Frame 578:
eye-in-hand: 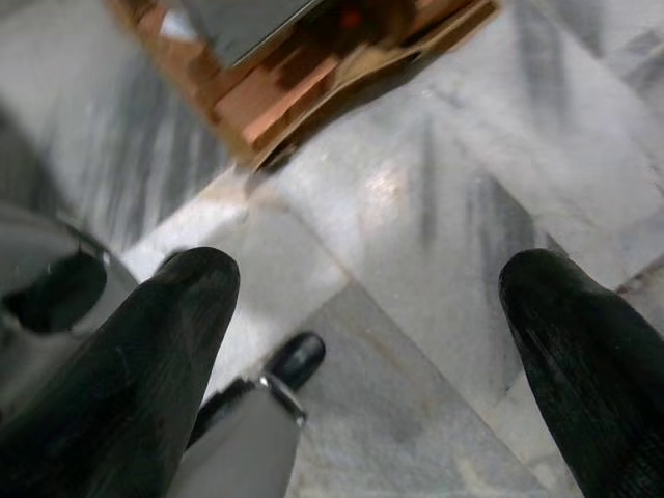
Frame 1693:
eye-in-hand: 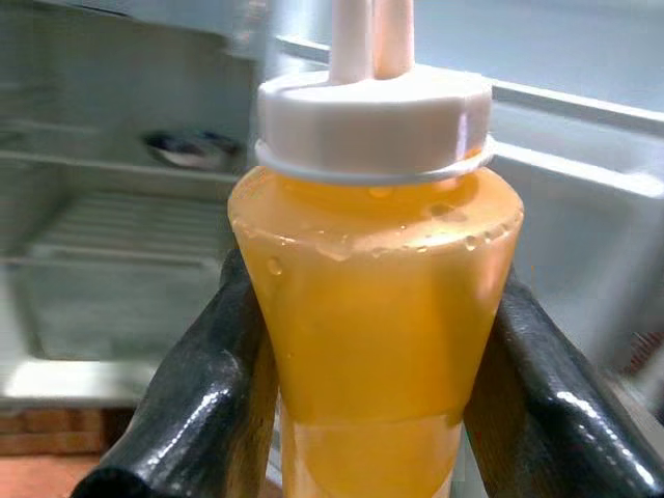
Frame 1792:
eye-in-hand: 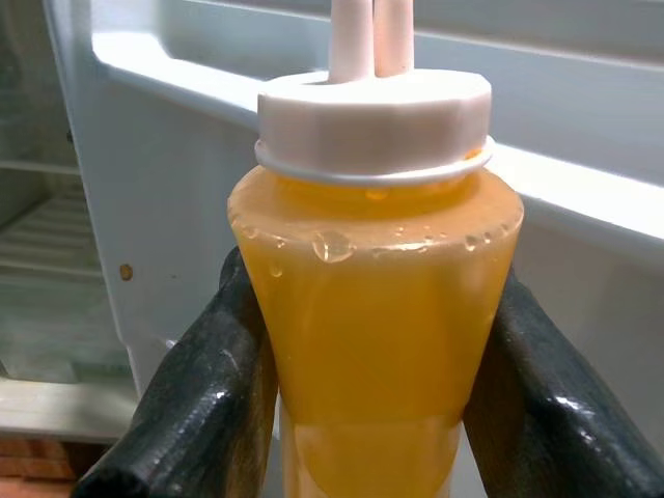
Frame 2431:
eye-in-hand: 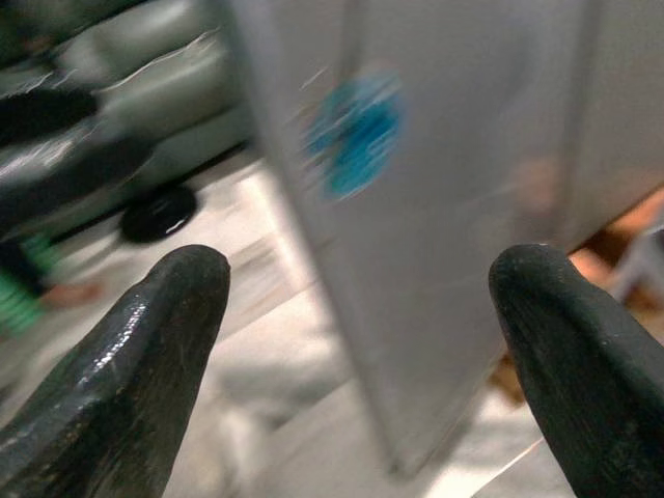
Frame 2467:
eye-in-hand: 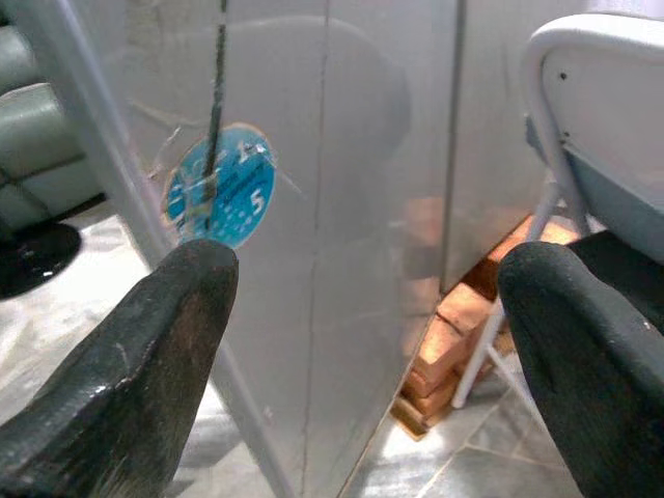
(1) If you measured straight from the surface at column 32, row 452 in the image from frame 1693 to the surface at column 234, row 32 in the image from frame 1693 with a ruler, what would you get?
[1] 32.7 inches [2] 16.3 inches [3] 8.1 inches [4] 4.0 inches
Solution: [1] 32.7 inches
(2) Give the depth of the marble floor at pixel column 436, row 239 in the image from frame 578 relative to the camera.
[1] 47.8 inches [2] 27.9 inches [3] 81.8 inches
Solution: [2] 27.9 inches
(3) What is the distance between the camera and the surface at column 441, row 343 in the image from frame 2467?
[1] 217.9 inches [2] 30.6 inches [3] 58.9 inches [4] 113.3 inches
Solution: [2] 30.6 inches
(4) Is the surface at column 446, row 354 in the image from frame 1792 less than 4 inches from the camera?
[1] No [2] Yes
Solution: [2] Yes
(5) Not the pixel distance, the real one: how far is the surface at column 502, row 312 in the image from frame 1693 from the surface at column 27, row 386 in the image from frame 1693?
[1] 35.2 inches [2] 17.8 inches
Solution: [1] 35.2 inches
